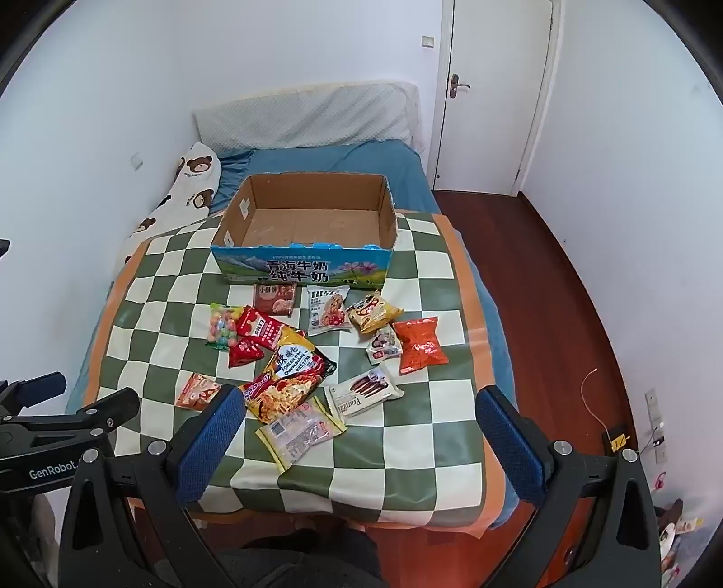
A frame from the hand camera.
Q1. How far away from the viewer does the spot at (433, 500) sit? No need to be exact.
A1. 35 cm

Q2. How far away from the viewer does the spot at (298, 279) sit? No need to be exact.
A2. 54 cm

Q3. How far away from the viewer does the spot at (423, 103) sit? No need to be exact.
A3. 154 cm

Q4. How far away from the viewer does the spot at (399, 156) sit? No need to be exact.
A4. 152 cm

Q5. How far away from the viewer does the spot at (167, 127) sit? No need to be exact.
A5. 114 cm

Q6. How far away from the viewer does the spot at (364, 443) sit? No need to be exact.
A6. 41 cm

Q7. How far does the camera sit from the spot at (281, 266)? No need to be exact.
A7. 51 cm

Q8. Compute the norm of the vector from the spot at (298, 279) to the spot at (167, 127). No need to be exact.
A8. 163 cm

